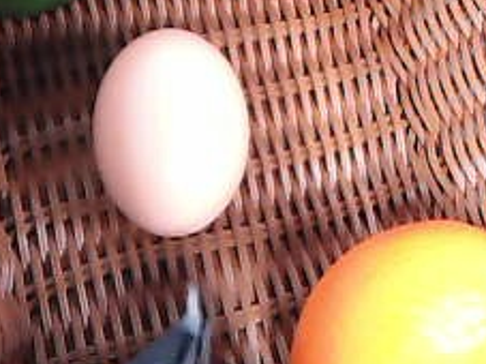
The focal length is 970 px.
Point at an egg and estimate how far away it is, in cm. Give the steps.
Position in the image: (168, 125)
Edges: (170, 28), (170, 236)
Size in pixels = 236 - 28 = 208 px
Real size: about 5.9 cm
Depth = focal length * real size / size in pixels = 970 * 5.9 / 208 = 27.5 cm
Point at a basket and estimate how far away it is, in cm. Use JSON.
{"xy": [416, 93], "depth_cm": 32.2}
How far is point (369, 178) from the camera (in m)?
0.317
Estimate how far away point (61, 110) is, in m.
0.297
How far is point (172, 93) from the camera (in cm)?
26.6
